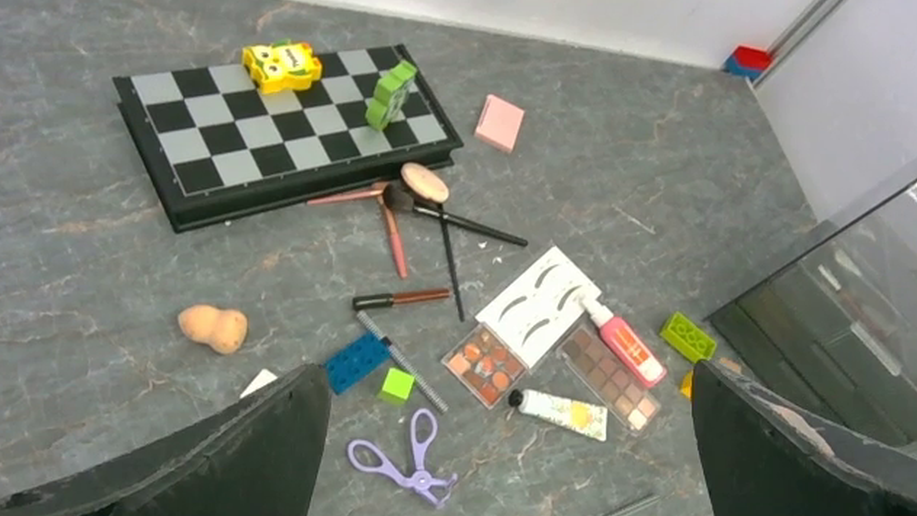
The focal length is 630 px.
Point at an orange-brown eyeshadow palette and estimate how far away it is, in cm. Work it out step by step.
Location: (481, 362)
Edges: (462, 342), (510, 390)
Span in the image = √((510 − 462)² + (390 − 342)²) = 68 px
Physical span ≈ 6.9 cm
Distance = focal length × physical span / span in the image = 630 × 6.9 / 68 = 63.9 cm
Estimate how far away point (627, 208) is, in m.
0.84
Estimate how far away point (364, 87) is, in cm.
70.3
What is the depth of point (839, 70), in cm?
101.5
